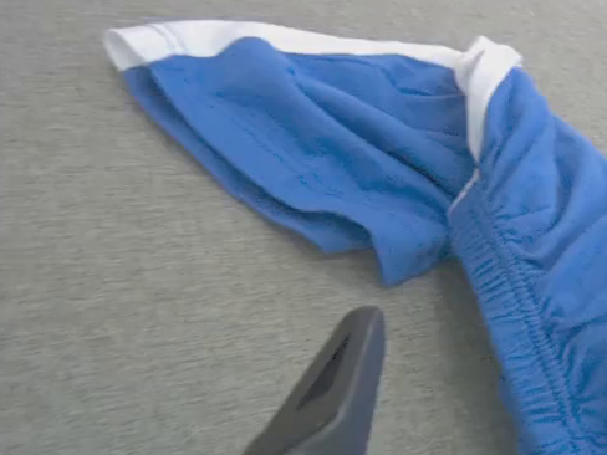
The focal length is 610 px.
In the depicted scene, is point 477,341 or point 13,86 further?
point 13,86

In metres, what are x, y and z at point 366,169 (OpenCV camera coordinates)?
(0.022, -0.021, 0.225)

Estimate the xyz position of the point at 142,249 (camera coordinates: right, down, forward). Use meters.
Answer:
(-0.047, 0.007, 0.205)

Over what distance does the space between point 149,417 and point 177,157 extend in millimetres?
90

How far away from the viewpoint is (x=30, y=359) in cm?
18.2

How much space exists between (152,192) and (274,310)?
5.5 cm

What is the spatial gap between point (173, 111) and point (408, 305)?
4.14 inches

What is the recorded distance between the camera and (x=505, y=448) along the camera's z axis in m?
0.185

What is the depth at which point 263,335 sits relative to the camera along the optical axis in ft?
0.637

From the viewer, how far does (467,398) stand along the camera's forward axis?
19.2 cm

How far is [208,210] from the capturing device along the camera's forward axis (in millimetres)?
217

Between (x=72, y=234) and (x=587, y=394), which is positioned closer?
(x=587, y=394)

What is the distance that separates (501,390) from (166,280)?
11.1 cm

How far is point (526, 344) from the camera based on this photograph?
19.1 centimetres

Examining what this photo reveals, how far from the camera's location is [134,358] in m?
0.186

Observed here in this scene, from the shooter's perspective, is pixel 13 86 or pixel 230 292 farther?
pixel 13 86

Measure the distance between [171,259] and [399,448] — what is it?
0.296 ft

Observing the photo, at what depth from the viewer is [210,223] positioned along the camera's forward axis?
0.214m

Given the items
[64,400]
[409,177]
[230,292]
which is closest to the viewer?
[64,400]

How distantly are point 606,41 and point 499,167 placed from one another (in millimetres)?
183

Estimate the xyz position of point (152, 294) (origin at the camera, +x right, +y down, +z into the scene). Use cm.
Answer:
(-4.3, 2.0, 19.7)

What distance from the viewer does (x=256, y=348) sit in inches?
7.55

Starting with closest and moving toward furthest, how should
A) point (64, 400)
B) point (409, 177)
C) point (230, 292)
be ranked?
point (64, 400) < point (230, 292) < point (409, 177)
